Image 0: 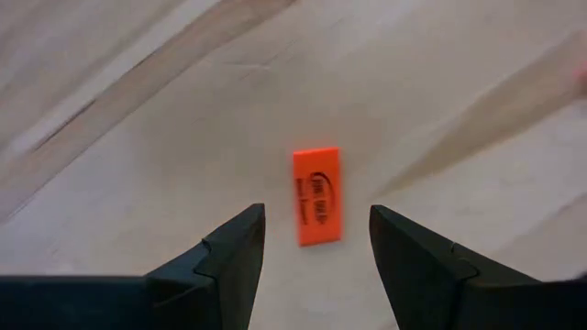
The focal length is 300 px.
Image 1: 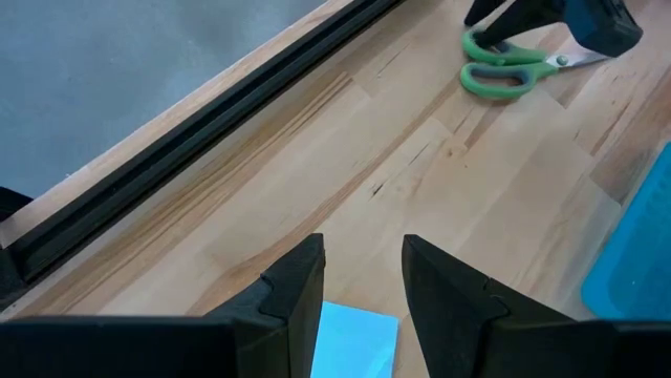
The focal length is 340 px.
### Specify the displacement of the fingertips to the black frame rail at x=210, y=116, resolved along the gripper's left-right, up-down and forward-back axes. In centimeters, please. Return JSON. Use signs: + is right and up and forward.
{"right_cm": -10.3, "up_cm": 2.4, "forward_cm": 15.1}

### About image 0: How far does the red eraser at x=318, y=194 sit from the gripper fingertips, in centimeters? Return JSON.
{"result_cm": 3.5}

